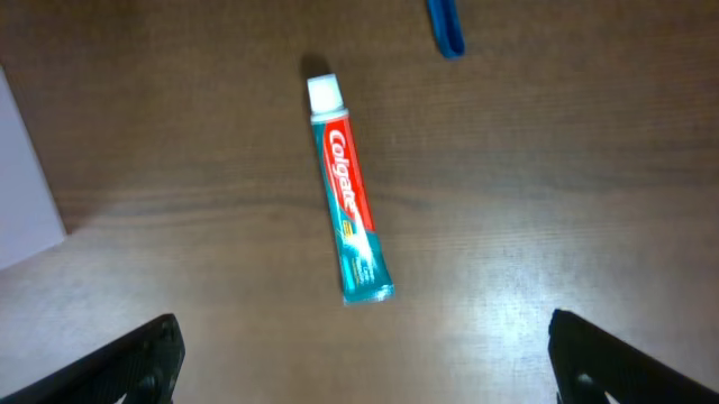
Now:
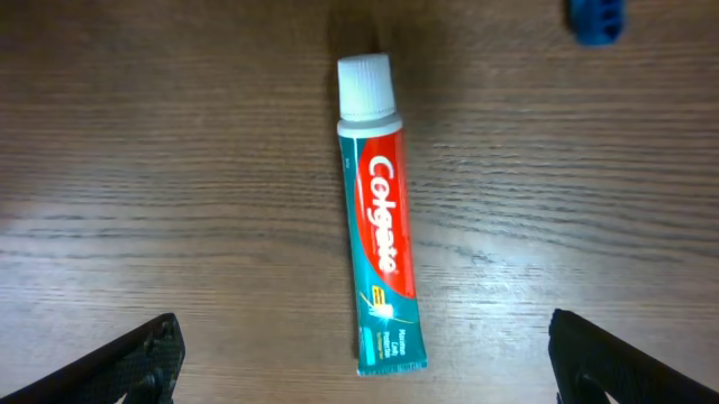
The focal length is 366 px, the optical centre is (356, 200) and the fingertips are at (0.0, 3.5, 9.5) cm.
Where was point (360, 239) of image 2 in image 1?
[330, 187]
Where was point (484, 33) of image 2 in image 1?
[392, 59]
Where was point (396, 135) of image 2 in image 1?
[344, 117]
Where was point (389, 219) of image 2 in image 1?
[346, 170]
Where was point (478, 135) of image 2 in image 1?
[400, 118]
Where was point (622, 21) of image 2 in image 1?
[463, 43]
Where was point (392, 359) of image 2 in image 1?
[367, 284]
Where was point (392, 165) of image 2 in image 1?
[343, 135]
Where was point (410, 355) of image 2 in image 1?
[378, 279]
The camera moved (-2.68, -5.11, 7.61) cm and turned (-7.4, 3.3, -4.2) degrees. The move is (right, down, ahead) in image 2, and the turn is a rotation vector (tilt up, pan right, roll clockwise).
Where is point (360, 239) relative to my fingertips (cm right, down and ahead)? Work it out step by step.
Match in image 1: (330, 187)
Lens distortion: small
Corrected for the turn = (330, 187) rotated by (7.4, -3.3, 4.2) degrees = (311, 136)
Shift in y = 136 - 239 = -103 px
Pixels from centre = 136 - 200 = -64 px
Depth = (focal length * move down - pixels from centre * move ahead) / shift = (366 * (-5.11) - (-64) * 7.61) / (-103) = (-1870.26 - (-487.04)) / (-103) = -1383.22 / (-103) = 13.4 cm
Right of the camera = (x - centre x) * depth / focal length = (360 - 356) * 13.4 / 366 = 0.1 cm
Down from the camera = (y - centre y) * depth / focal length = (239 - 200) * 13.4 / 366 = 1.4 cm
From the fingertips = (right, down, depth) - fingertips = (0.1, 1.4, 13.4) - (0.0, 3.5, 9.5) = (0.1, -2.1, 3.9) cm
Would the fingertips close on that exact spot? no
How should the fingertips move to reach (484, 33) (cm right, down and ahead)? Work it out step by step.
Match in image 1: (392, 59)
Lens distortion: small
Corrected for the turn = (392, 59) rotated by (7.4, -3.3, 4.2) degrees = (385, 5)
Shift in x = 385 - 484 = -99 px
Pixels from centre = 385 - 356 = 29 px
Depth = (focal length * move right - pixels from centre * move ahead) / shift = (366 * (-2.68) - 29 * 7.61) / (-99) = (-980.88 - 220.69) / (-99) = -1201.57 / (-99) = 12.1 cm
Right of the camera = (x - centre x) * depth / focal length = (484 - 356) * 12.1 / 366 = 4.2 cm
Down from the camera = (y - centre y) * depth / focal length = (33 - 200) * 12.1 / 366 = -5.5 cm
From the fingertips = (right, down, depth) - fingertips = (4.2, -5.5, 12.1) - (0.0, 3.5, 9.5) = (4.2, -9.0, 2.6) cm
Would the fingertips close on that exact spot? no
